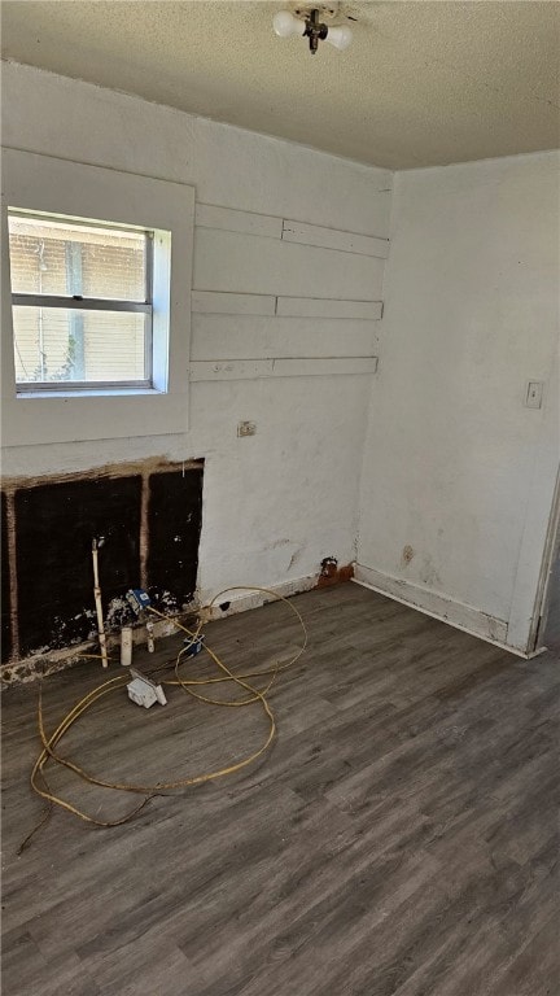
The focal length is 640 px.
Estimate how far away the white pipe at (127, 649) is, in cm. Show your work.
Endpoints: (126, 626), (126, 667)
Actual size ~ 19.5 cm
Apparent size = 667 - 626 = 41 px
Distance = focal length * actual size / apparent size = 640 * 19.5 / 41 = 304.4 cm
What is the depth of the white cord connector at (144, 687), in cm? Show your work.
Endpoints: (127, 682), (165, 705)
Actual size ~ 19.4 cm
Apparent size = sqrt((165 - 127)**2 + (705 - 682)**2) = 44 px
Distance = focal length * actual size / apparent size = 640 * 19.4 / 44 = 282.2 cm
